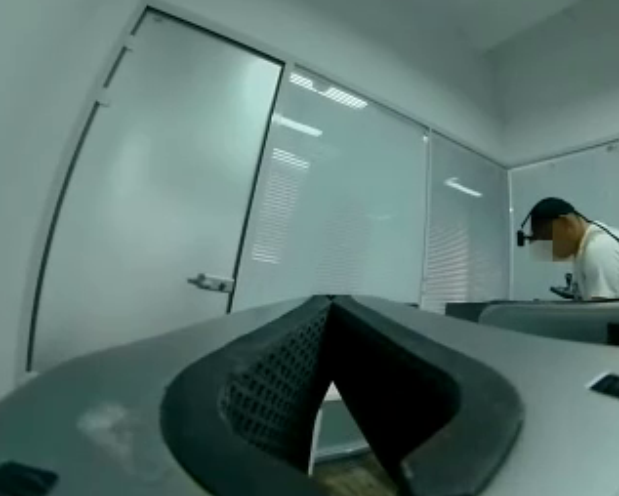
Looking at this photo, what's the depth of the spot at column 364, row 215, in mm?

about 1803 millimetres

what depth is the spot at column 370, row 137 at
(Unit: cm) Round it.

about 179 centimetres

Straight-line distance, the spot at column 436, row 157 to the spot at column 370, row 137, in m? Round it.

about 0.67 metres

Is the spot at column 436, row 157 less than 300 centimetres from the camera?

yes

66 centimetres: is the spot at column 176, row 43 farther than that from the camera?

yes

